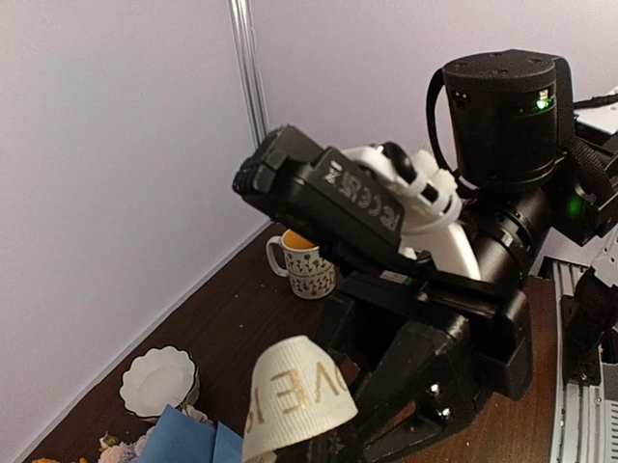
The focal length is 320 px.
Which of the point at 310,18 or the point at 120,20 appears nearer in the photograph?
the point at 120,20

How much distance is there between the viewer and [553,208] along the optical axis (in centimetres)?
16.4

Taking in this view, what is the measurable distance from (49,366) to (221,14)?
0.81m

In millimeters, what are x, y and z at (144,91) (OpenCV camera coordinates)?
(-323, -281, 505)

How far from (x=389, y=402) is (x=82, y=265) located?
1.848 ft

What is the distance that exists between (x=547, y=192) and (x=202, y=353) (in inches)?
21.45

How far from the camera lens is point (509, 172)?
131 mm

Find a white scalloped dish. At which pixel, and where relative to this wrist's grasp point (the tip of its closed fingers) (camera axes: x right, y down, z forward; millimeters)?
(160, 381), offset (-261, 180, 371)

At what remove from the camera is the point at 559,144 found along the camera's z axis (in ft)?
0.44

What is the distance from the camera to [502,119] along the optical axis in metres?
0.12

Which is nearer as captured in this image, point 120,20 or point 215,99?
point 120,20

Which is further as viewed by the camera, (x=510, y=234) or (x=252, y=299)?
(x=252, y=299)

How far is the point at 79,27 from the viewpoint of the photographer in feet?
1.17

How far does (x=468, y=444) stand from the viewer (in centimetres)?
6.2

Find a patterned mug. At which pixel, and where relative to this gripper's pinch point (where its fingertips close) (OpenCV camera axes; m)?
[307, 263], offset (-0.018, -0.015, 0.461)

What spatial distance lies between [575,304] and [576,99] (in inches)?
14.87

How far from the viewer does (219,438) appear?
0.28 meters

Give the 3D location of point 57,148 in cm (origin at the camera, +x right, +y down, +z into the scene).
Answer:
(-41.4, -14.9, 38.9)

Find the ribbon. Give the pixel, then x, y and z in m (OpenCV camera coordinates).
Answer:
[294,390], at (-0.005, 0.035, 0.071)

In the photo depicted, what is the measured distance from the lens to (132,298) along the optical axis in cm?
56.0
